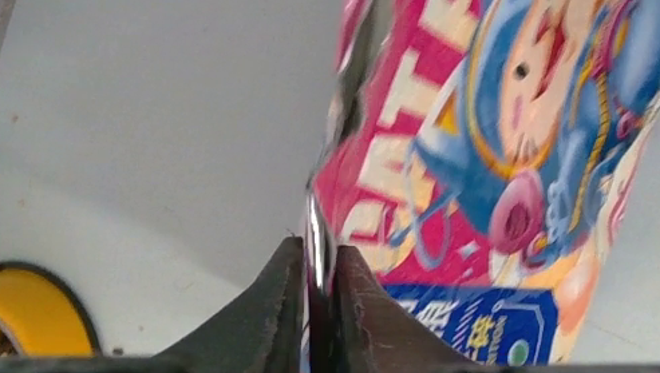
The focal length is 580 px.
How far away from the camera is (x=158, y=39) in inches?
19.39

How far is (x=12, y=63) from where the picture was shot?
0.550 metres

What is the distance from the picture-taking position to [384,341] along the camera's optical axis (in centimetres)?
8.4

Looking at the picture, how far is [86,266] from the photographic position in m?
0.510

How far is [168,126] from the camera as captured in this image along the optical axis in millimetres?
486

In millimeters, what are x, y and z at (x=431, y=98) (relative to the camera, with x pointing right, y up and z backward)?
(27, 24, -156)

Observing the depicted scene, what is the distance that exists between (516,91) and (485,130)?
0.018 m

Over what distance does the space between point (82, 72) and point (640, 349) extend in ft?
1.627

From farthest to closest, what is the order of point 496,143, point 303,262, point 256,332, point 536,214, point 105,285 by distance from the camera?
point 105,285
point 536,214
point 496,143
point 303,262
point 256,332

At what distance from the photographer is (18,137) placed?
1.782ft

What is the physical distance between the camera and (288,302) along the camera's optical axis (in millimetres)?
104

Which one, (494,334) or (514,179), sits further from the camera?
(494,334)

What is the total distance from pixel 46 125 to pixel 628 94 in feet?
1.595

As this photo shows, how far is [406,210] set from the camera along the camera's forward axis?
164 millimetres

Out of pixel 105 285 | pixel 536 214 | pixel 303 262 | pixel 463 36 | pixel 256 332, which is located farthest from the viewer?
pixel 105 285

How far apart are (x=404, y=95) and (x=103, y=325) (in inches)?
17.30

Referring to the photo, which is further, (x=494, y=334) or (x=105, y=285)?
(x=105, y=285)

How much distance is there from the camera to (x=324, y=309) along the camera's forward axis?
0.116 meters

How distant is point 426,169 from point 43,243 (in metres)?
0.470

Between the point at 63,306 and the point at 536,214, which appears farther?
the point at 63,306

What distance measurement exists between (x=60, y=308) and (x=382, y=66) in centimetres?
46.2

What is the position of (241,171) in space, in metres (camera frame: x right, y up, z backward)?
(-0.071, 0.012, -0.461)

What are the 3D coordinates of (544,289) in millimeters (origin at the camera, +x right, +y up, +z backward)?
(89, -43, -240)
